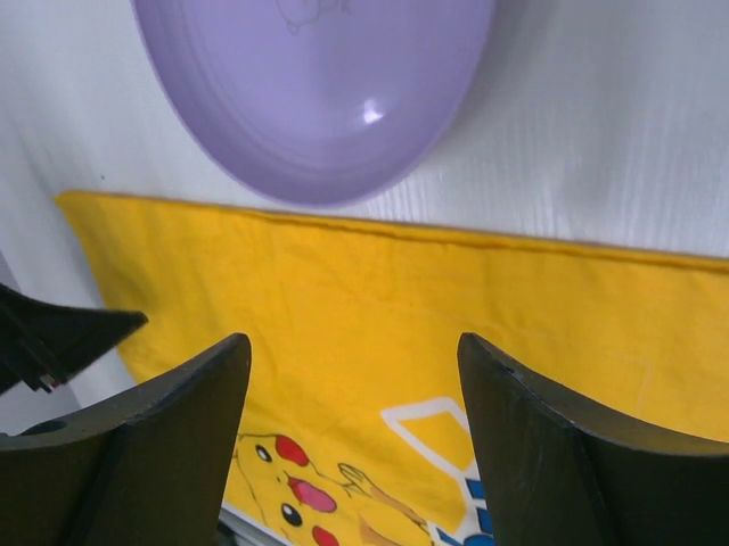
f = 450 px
Kindly provide the distance between the spot at x=216, y=205 and the spot at x=635, y=250. Answer in cm. Answer in a sentence.
The 3D distance between the spot at x=216, y=205 and the spot at x=635, y=250 comes to 25.0 centimeters.
Kindly provide the distance between the spot at x=590, y=441 and the spot at x=466, y=371. Answer in cm. Answer in a sentence.
The 3D distance between the spot at x=590, y=441 and the spot at x=466, y=371 comes to 7.1 centimeters.
Kindly provide the distance between the spot at x=324, y=109 and the spot at x=468, y=143. Answer in cm. Answer in a sentence.
The 3D distance between the spot at x=324, y=109 and the spot at x=468, y=143 comes to 7.8 centimeters.
Determine whether the spot at x=216, y=205 is located at a distance greater than 24 centimeters from the camera.
Yes.
If I'm looking through this camera, how far away is the spot at x=466, y=371? Answer in cm. Answer in a sentence.
The camera's distance to the spot at x=466, y=371 comes out to 13.5 centimeters.
Say the depth of the spot at x=635, y=250. Answer in cm. Tell me briefly.
The depth of the spot at x=635, y=250 is 17.7 centimeters.
